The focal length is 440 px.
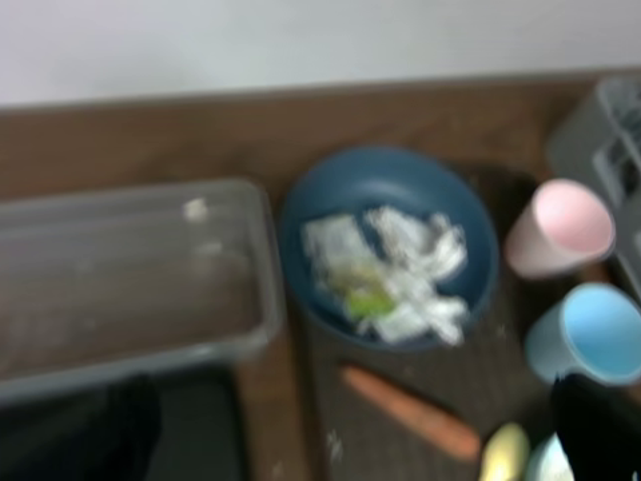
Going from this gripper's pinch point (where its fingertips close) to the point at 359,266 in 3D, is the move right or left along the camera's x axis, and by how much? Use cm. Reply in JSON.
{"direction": "right", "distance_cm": 2.9}

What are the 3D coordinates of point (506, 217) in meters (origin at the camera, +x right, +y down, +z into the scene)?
(0.207, -0.026, 0.466)

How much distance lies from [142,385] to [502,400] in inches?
14.52

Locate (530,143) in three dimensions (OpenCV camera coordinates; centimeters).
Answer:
(26.2, -12.1, 52.0)

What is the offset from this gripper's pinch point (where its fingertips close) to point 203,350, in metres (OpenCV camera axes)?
(-0.087, 0.042, 0.212)

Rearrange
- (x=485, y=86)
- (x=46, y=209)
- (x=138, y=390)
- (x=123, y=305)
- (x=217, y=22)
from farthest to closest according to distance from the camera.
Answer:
(x=485, y=86)
(x=217, y=22)
(x=123, y=305)
(x=46, y=209)
(x=138, y=390)

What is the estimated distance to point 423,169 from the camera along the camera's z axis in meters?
0.44

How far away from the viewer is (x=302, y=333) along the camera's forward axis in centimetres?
39.7

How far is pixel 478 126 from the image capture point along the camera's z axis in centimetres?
52.6

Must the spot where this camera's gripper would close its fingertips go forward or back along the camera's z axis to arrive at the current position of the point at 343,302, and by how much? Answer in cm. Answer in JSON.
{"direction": "forward", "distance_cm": 27.6}

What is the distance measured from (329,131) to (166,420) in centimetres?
33.6

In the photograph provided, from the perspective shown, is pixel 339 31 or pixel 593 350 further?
pixel 339 31

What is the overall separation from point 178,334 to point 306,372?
0.382 feet

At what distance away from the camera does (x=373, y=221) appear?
422 millimetres

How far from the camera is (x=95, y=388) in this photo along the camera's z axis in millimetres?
334

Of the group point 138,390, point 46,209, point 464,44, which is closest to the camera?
point 138,390

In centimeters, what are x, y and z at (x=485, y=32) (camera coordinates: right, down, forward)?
(19.8, -24.9, 50.4)

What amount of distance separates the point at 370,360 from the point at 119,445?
0.32m

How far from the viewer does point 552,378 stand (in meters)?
0.38

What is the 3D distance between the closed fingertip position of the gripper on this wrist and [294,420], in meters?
0.30

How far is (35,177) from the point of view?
0.46m

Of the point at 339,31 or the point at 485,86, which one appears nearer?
the point at 339,31

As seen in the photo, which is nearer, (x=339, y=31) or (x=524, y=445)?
(x=524, y=445)

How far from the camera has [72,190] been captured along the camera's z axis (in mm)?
451

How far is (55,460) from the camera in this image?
0.220 feet

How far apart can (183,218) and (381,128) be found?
259 mm

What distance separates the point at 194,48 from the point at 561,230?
0.42m
